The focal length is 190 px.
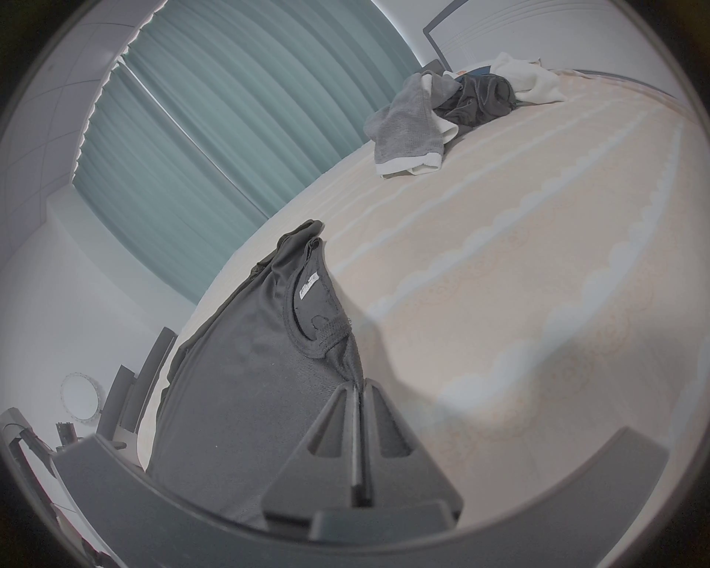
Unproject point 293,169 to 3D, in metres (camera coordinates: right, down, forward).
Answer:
(-0.472, -0.888, 1.314)

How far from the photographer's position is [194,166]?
1.131 meters

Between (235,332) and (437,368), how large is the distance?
259 mm

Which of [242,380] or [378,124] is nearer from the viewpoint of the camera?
[242,380]

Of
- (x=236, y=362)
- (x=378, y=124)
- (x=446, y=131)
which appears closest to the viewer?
(x=236, y=362)

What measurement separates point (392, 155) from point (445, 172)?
0.352 ft

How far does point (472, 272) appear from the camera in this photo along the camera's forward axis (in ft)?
0.335

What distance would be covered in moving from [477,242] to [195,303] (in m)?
2.953

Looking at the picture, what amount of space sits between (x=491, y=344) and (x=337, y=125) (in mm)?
1595

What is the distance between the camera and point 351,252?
0.202 meters

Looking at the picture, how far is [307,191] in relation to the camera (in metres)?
0.866

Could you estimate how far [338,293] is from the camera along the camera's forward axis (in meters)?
0.168

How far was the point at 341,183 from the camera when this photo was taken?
19.00 inches

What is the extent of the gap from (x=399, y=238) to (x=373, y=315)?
78mm

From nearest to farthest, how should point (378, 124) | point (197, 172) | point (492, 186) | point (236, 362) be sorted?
point (492, 186), point (236, 362), point (378, 124), point (197, 172)

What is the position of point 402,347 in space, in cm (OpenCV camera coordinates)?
(2.6, 3.5, 10.1)

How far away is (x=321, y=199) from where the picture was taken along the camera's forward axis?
0.480m

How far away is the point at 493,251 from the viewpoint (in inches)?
3.94

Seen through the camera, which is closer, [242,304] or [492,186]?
[492,186]

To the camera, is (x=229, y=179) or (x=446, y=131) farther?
(x=229, y=179)

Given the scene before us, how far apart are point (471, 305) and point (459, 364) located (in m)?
0.032

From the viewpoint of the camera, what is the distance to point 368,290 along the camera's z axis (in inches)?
5.83

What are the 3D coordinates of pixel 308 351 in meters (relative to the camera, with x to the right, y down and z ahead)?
(-0.032, 0.047, 0.129)
